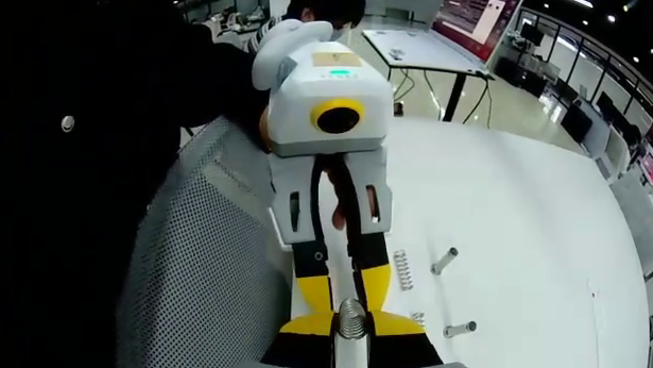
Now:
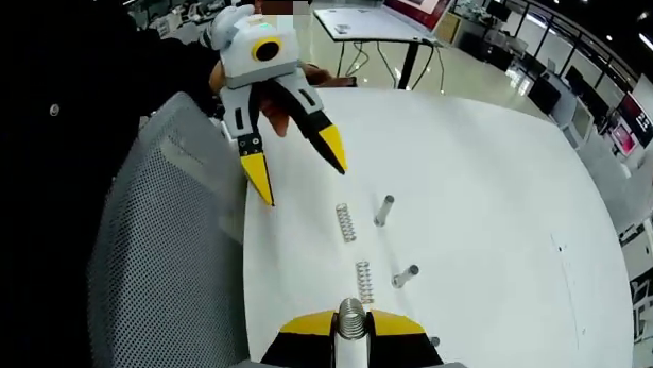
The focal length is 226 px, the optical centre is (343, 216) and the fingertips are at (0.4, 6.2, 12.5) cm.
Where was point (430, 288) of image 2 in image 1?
[479, 339]
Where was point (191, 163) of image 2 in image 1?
[237, 188]
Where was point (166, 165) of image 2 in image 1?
[209, 193]
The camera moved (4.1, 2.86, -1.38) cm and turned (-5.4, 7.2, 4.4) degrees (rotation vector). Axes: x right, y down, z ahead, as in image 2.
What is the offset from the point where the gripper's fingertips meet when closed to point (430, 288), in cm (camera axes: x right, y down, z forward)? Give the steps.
Match in image 1: (479, 339)
Lens distortion: too large to triangulate
Estimated depth ~ 26.7 cm
Right of the camera ~ 11.3 cm
Down from the camera ~ 9.4 cm
Offset = (right, down, depth) - fingertips = (11.3, 9.4, 26.7) - (0.4, 6.2, 12.5) = (10.9, 3.2, 14.2) cm
Between the fingers? no
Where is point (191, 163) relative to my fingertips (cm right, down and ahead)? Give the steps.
Match in image 1: (237, 188)
Lens distortion: too large to triangulate
Estimated depth ~ 23.5 cm
Right of the camera ~ -19.4 cm
Down from the camera ~ -6.8 cm
Offset = (right, down, depth) - fingertips = (-19.4, -6.8, 23.5) - (0.4, 6.2, 12.5) = (-19.8, -13.0, 11.0) cm
Between the fingers? no
